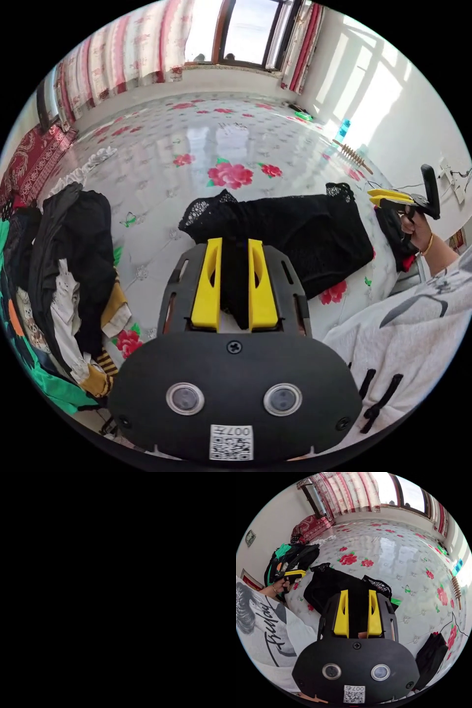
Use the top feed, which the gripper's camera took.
Q1. Report the depth difference of the spot at pixel (267, 156) with respect to the spot at pixel (176, 187). [mm] Digits only.
A1. 126

Q2. Work out how far the spot at pixel (176, 187) is from the spot at pixel (152, 344). [mm] Digits only.
A2. 399

Q3. How much distance separates the camera from the spot at pixel (182, 143) (mm)? Digits only.
A3. 465

